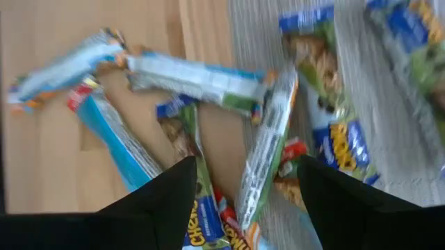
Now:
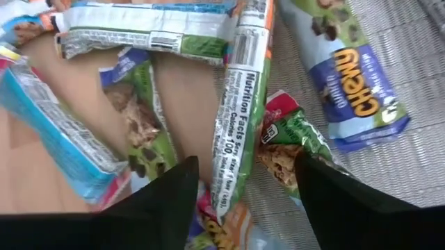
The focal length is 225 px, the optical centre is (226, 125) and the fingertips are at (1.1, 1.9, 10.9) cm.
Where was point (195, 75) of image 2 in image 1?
[228, 118]
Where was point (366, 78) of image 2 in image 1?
[350, 146]
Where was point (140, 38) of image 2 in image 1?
[193, 90]
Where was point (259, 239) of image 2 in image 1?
[263, 246]
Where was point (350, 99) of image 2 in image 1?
[337, 158]
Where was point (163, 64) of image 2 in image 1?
[204, 106]
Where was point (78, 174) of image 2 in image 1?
[136, 181]
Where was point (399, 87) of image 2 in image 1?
[377, 151]
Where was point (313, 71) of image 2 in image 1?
[314, 133]
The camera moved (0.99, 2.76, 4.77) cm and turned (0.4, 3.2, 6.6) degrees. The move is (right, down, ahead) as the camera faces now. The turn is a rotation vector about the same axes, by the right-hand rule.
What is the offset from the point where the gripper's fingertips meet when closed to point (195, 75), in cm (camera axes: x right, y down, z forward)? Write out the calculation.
In image 1: (228, 118)
Lens distortion: small
Without the rotation = (228, 118) rotated by (-0.4, -3.2, -6.6) degrees = (215, 120)
Disparity in y = 120 - 75 = 45 px
Pixels from centre = 120 - 125 = -5 px
Depth = (focal length · move down - pixels from centre · move ahead) / disparity = (225 · 2.76 - (-5) · 4.77) / 45 = (621 - (-23.85)) / 45 = 644.85 / 45 = 14.3 cm
Right of the camera = (x - centre x) · depth / focal length = (195 - 226) · 14.3 / 225 = -2.0 cm
Down from the camera = (y - centre y) · depth / focal length = (75 - 125) · 14.3 / 225 = -3.2 cm
From the fingertips = (right, down, depth) - fingertips = (-2.0, -3.2, 14.3) - (1.1, 1.9, 10.9) = (-3.1, -5.1, 3.4) cm
Would the fingertips close on that exact spot? no
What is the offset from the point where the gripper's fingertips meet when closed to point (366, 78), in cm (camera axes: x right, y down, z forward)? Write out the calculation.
In image 1: (350, 146)
Lens distortion: small
Without the rotation = (350, 146) rotated by (-0.4, -3.2, -6.6) degrees = (336, 134)
Disparity in y = 134 - 78 = 56 px
Pixels from centre = 134 - 125 = 9 px
Depth = (focal length · move down - pixels from centre · move ahead) / disparity = (225 · 2.76 - 9 · 4.77) / 56 = (621 - 42.93) / 56 = 578.07 / 56 = 10.3 cm
Right of the camera = (x - centre x) · depth / focal length = (366 - 226) · 10.3 / 225 = 6.4 cm
Down from the camera = (y - centre y) · depth / focal length = (78 - 125) · 10.3 / 225 = -2.2 cm
From the fingertips = (right, down, depth) - fingertips = (6.4, -2.2, 10.3) - (1.1, 1.9, 10.9) = (5.3, -4.1, -0.6) cm
Would the fingertips close on that exact spot? no
